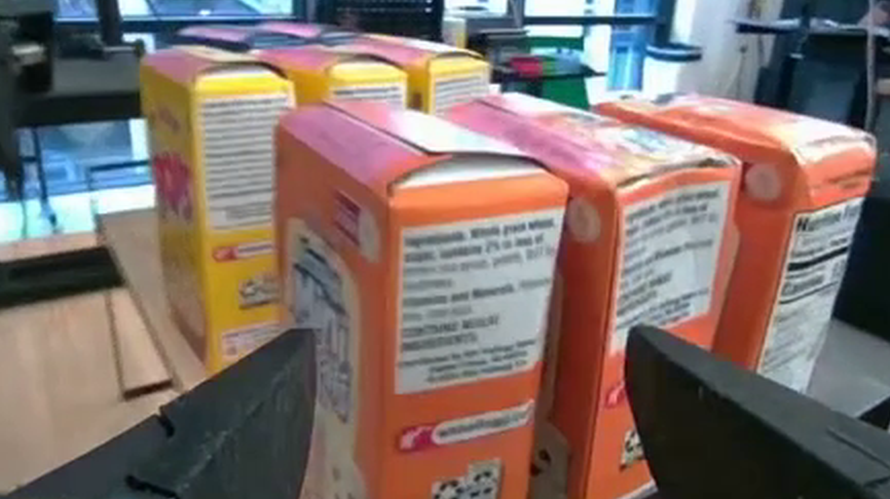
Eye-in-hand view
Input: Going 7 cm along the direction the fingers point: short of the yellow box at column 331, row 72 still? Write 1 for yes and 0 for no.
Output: 1
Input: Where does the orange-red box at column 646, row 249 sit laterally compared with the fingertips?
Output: 4.0 cm to the right
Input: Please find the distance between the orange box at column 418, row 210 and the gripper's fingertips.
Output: approximately 2.8 cm
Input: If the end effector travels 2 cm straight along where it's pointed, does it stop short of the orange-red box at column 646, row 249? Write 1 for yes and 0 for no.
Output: 1
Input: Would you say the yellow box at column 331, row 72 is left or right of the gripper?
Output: left
